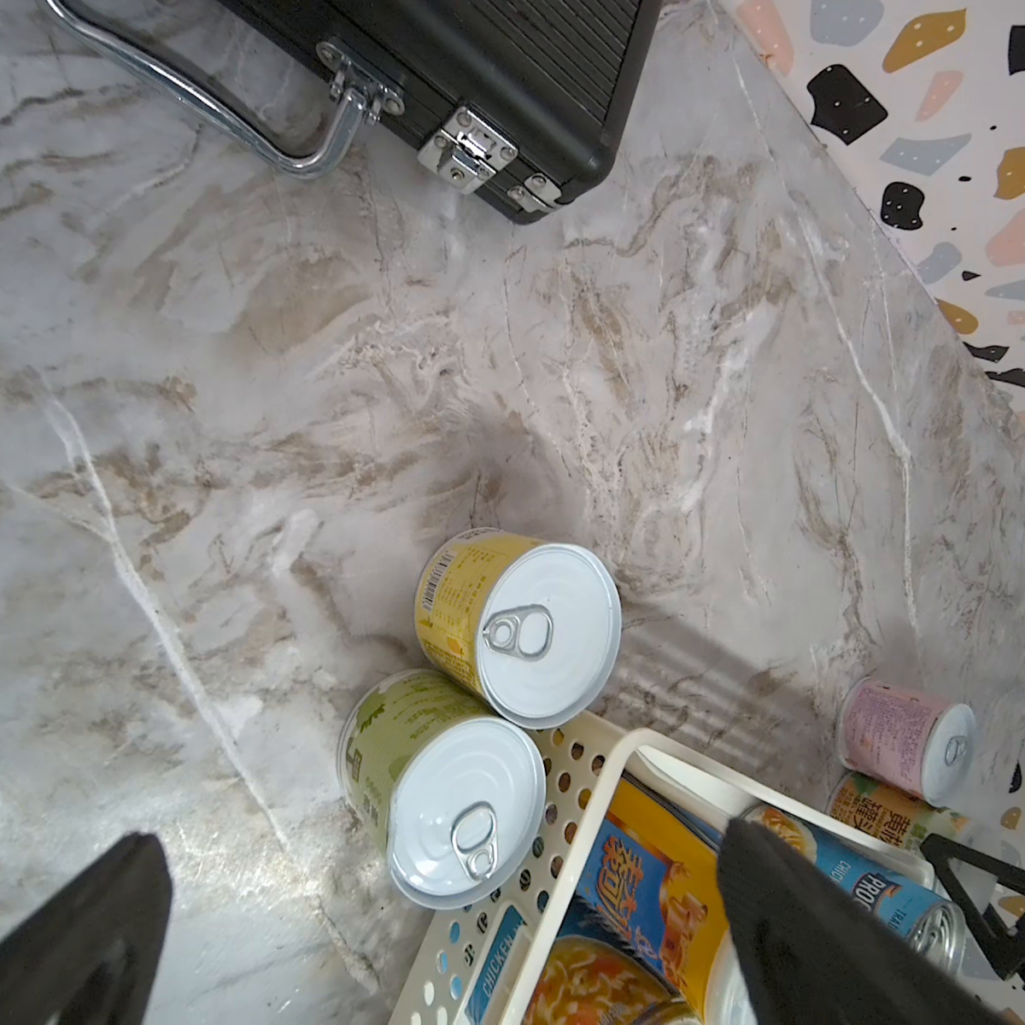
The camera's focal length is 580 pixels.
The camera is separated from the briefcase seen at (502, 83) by 8 inches.
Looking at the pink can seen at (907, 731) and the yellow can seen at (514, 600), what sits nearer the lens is the yellow can.
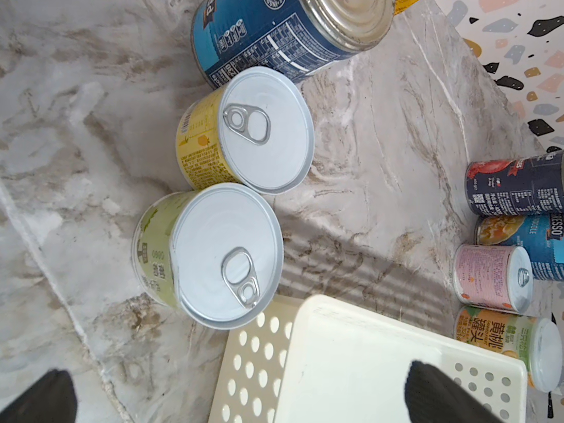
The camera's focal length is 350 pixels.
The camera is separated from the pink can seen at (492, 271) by 16 inches.
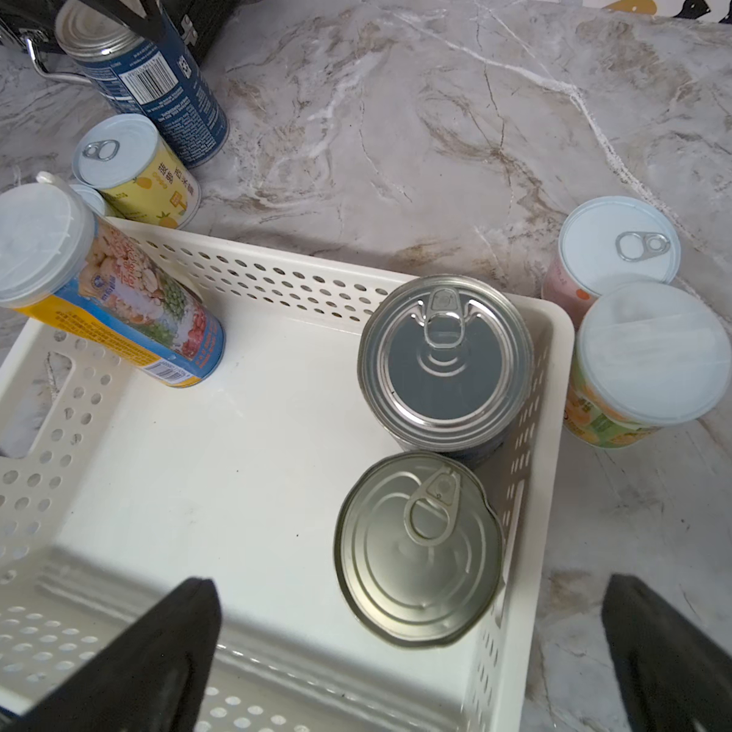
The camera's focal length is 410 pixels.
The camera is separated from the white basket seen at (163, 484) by 12 inches.
